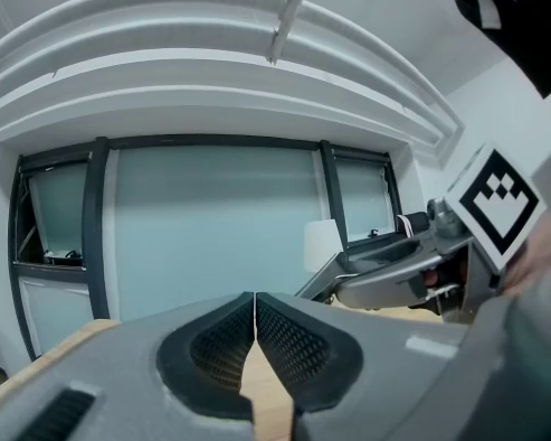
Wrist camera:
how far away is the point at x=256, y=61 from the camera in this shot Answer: About 713 millimetres from the camera.
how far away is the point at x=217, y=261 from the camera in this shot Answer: About 1005 millimetres from the camera.
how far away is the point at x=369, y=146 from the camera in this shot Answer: About 1438 millimetres from the camera.
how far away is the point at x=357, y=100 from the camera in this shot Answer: About 1079 millimetres from the camera.
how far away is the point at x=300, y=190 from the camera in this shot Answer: About 1270 millimetres from the camera.
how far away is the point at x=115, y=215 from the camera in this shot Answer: About 791 millimetres from the camera.
